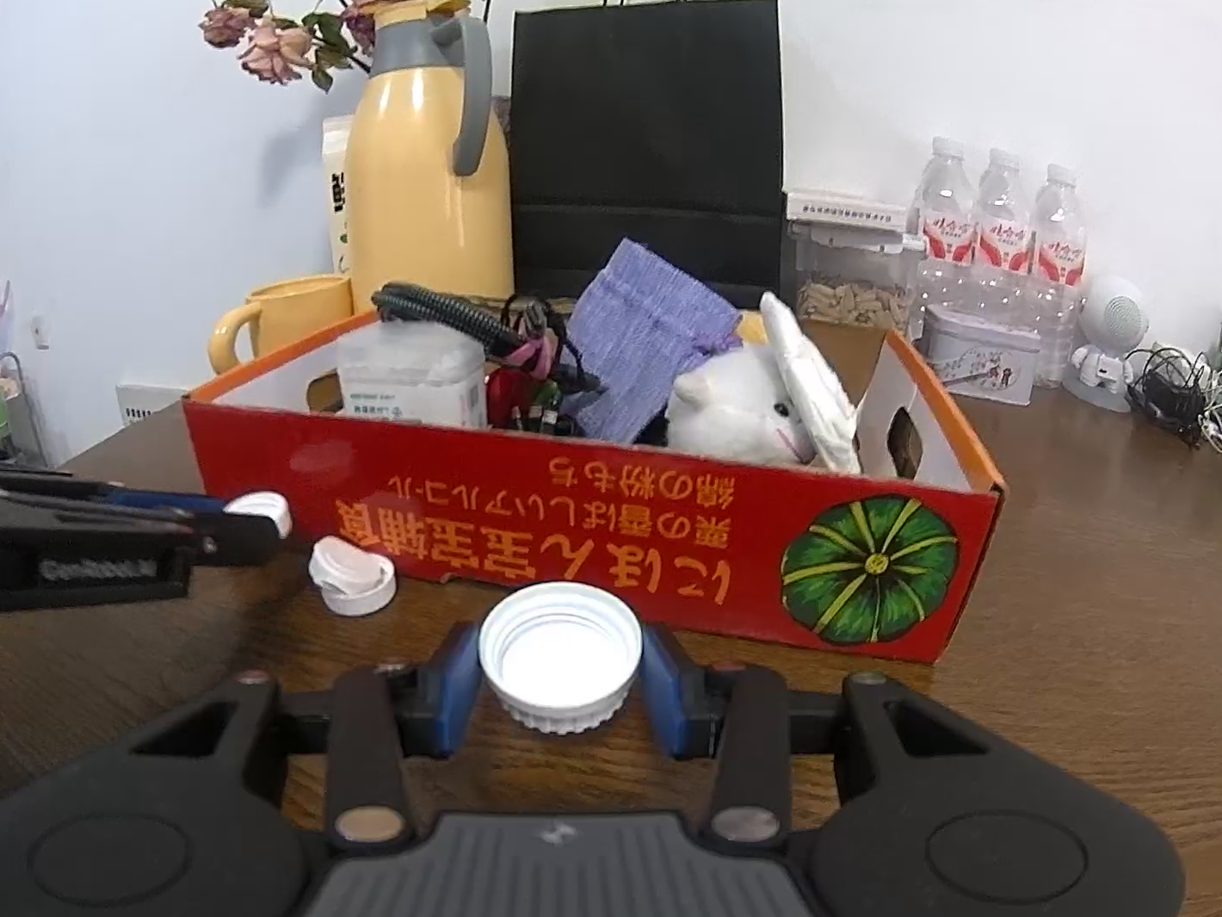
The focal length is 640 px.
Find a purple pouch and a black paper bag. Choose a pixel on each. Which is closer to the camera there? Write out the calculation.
Purple pouch: at (642, 324), depth ≈ 29.9 cm
Black paper bag: at (646, 114), depth ≈ 49.3 cm
Comparison: 29.9 < 49.3
Answer: purple pouch
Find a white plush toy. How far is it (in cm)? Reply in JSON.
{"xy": [732, 410], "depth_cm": 23.6}
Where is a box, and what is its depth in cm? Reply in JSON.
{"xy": [805, 557], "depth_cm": 19.2}
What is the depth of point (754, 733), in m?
0.075
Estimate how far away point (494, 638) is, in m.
0.138
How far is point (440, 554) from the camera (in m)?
0.241
